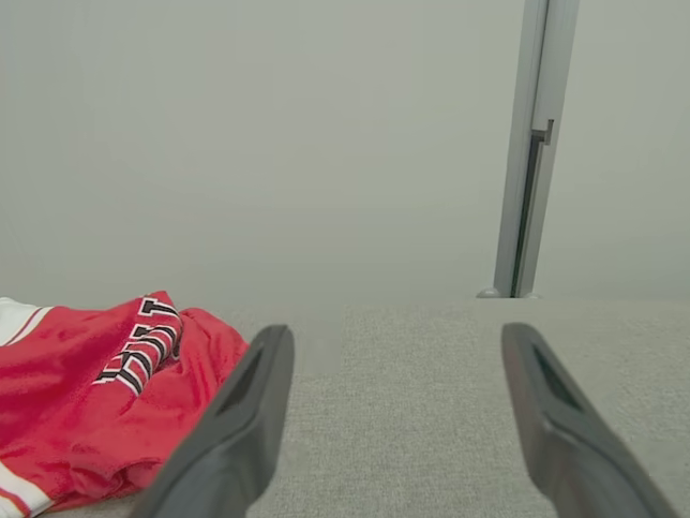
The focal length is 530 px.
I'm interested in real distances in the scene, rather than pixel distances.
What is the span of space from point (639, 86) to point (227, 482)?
793mm

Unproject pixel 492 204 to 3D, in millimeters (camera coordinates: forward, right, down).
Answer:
(780, 221, -82)

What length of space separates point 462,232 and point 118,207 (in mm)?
508

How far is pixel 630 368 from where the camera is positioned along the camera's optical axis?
0.356 meters

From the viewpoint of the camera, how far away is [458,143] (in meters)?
0.752

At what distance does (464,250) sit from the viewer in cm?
80.9

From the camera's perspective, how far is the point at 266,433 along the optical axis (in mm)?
82

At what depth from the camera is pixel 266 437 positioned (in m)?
0.082

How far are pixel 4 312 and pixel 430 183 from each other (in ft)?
1.758

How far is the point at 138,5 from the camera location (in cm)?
71.7

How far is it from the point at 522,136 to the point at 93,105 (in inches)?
23.26

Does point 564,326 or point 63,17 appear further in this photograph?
point 63,17

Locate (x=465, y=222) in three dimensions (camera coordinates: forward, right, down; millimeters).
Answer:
(792, 183, -55)

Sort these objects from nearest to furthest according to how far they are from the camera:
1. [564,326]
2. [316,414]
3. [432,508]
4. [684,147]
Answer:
[432,508] → [316,414] → [564,326] → [684,147]

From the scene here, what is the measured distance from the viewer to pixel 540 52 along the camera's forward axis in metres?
0.703

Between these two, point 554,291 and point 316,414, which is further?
point 554,291

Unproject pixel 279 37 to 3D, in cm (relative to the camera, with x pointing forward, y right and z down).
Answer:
(71.9, -8.3, -28.7)

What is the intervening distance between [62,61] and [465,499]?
754mm

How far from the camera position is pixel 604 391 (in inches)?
12.97

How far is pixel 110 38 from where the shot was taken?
0.731 m

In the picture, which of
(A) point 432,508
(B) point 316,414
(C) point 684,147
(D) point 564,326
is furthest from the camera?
(C) point 684,147

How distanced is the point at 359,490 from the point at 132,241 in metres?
0.669

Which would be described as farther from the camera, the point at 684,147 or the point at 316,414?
the point at 684,147
